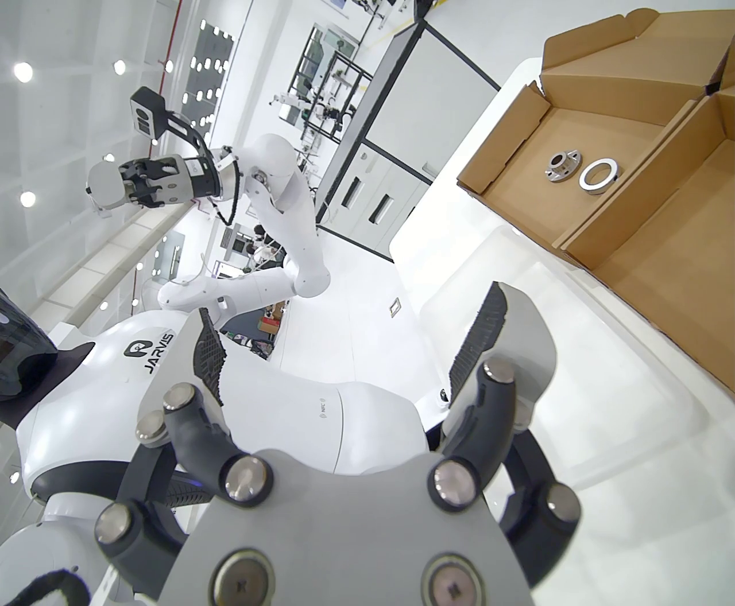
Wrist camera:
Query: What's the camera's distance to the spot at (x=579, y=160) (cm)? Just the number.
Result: 40.4
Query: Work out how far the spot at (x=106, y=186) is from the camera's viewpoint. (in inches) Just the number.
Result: 13.2
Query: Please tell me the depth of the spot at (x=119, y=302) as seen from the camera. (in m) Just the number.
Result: 5.526
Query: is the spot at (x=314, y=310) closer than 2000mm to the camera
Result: nope
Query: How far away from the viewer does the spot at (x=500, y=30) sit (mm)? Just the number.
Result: 2088
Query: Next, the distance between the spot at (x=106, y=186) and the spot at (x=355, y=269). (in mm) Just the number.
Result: 3228
